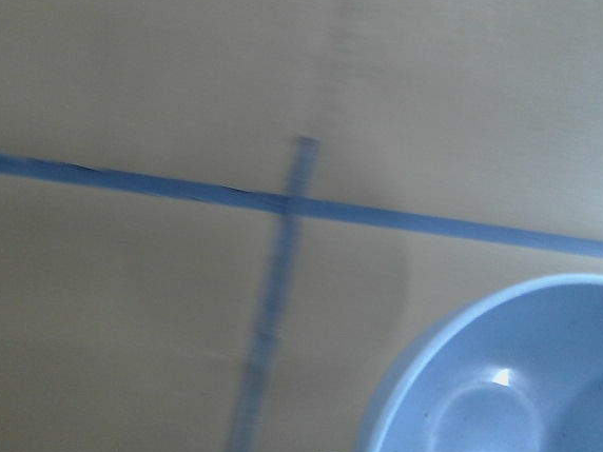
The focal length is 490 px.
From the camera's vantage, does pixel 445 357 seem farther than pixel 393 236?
No

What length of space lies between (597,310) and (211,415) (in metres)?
0.180

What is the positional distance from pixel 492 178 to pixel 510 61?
69 millimetres

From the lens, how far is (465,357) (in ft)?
0.683

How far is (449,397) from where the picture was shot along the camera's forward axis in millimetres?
211

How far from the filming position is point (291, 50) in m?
0.258

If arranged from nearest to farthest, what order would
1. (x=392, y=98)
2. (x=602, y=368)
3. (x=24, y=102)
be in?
(x=602, y=368)
(x=24, y=102)
(x=392, y=98)

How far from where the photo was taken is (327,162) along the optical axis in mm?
258

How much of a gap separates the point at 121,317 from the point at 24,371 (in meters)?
0.048

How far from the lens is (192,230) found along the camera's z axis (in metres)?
0.244

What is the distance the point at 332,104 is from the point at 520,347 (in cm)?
14.9

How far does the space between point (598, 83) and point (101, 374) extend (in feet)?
1.046

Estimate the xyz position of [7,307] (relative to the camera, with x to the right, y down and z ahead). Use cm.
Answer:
(-13.5, 3.7, 22.8)

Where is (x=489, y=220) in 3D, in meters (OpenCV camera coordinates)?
(0.106, -0.003, 0.274)

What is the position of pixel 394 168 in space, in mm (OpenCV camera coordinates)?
(51, -31, 265)

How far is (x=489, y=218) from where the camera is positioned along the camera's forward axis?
27.4 cm

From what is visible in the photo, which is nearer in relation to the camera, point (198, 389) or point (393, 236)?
point (198, 389)

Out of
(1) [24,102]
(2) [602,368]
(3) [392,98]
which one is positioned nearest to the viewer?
(2) [602,368]

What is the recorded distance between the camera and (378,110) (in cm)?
26.4

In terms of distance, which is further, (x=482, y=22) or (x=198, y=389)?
(x=482, y=22)

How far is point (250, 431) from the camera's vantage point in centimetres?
24.5

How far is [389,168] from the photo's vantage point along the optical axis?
26.4 centimetres

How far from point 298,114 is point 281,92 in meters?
0.014
